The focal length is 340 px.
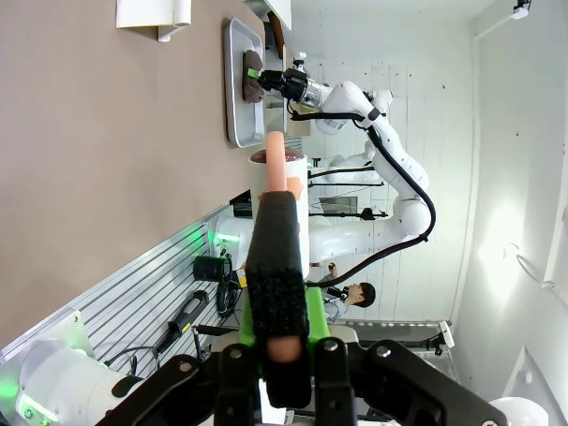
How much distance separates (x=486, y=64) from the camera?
287.9cm

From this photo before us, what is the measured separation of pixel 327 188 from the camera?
2.963m

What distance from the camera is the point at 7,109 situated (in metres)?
0.246

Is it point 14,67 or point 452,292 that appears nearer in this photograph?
point 14,67

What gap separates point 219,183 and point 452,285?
13.358ft

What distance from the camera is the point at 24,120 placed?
0.272m

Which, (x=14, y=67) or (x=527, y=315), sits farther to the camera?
(x=527, y=315)

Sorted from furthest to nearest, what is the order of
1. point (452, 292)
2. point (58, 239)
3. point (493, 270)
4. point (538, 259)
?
point (452, 292), point (493, 270), point (538, 259), point (58, 239)

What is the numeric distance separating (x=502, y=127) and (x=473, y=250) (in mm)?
1556

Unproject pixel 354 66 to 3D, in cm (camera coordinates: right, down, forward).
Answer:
(80.5, -168.8, 357.5)

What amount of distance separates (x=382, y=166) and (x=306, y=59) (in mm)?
3286

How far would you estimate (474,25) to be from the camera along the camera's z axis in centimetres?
297.9

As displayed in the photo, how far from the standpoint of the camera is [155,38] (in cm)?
49.7

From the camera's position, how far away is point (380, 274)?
419.9cm

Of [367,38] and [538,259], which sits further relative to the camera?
[367,38]

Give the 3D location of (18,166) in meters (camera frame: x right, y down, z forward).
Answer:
(-0.273, -0.051, 0.271)

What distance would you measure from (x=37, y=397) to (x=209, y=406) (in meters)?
0.456

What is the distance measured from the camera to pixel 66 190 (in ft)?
1.131

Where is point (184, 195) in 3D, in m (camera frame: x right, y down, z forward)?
(-0.196, -0.036, 0.644)

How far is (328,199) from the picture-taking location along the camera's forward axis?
2.957 m

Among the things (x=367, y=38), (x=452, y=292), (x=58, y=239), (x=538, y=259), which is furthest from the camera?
(x=452, y=292)

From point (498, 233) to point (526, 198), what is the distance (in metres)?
0.665

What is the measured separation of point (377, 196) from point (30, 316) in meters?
3.654
